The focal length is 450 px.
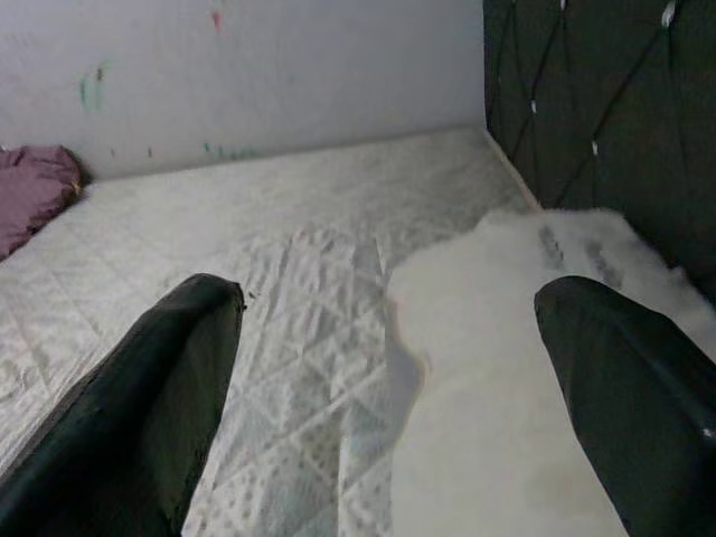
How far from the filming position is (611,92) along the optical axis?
553 millimetres

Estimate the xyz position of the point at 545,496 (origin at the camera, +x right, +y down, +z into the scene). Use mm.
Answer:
(113, 142, 278)

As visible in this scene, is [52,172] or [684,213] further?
[52,172]

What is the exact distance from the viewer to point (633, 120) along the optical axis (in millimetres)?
513

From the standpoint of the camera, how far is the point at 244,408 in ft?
1.90

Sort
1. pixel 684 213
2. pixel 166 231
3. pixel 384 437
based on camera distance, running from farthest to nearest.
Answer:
pixel 166 231 → pixel 384 437 → pixel 684 213

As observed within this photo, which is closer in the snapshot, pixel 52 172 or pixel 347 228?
pixel 347 228

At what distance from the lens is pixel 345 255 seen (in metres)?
0.84

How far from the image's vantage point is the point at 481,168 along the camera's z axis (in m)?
1.03

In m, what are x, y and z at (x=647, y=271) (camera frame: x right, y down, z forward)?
(0.266, 0.008, 0.424)

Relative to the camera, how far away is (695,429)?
0.06 metres

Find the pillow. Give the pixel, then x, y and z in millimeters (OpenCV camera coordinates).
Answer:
(503, 370), at (112, 84, 356)

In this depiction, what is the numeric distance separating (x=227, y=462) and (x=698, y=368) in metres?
0.54

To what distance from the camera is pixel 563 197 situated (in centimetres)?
74.7

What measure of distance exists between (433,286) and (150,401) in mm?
466

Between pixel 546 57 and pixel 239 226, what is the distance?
2.223 feet

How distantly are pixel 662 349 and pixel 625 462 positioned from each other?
0.067 feet

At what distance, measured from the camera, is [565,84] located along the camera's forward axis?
0.68 m
